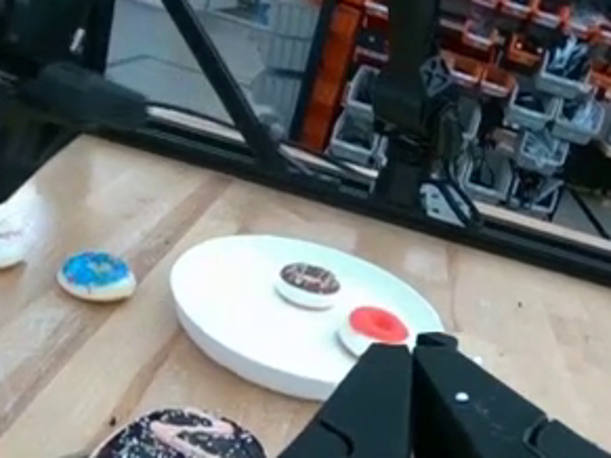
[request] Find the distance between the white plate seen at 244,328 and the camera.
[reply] 434 millimeters
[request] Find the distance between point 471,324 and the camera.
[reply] 540 millimeters
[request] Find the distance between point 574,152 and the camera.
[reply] 2422 millimeters
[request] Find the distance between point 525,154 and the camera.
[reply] 2132 millimeters
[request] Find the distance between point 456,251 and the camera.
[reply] 686 millimeters
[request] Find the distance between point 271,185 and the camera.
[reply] 721 millimeters
